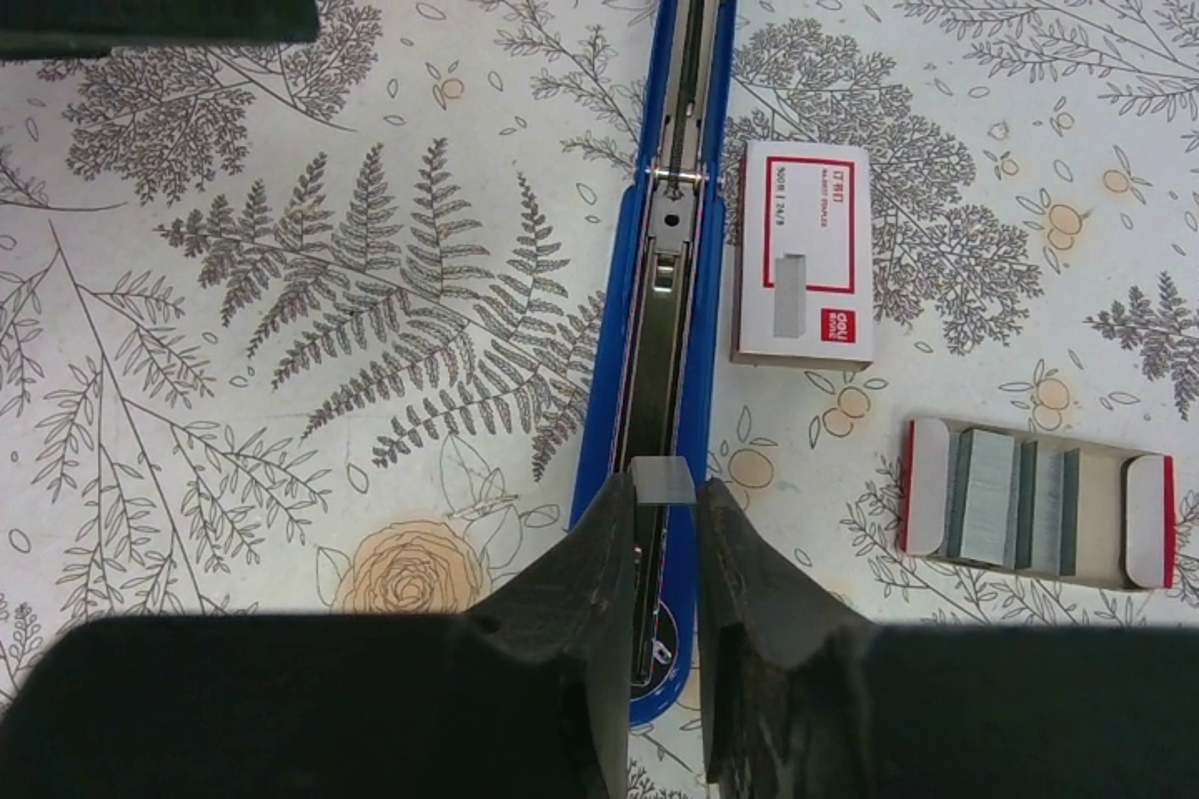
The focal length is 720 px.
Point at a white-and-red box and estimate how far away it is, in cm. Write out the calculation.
Pixel: (803, 325)
Opposite edges: (739, 252), (869, 257)
Size in the image = √((869 − 739)² + (257 − 252)²) = 130 px
Real size ≈ 3.8 cm
Depth = focal length × real size ÷ size in the image = 720 × 3.8 ÷ 130 = 21.0 cm
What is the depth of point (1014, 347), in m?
0.217
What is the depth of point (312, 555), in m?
0.194
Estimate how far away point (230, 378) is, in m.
0.206
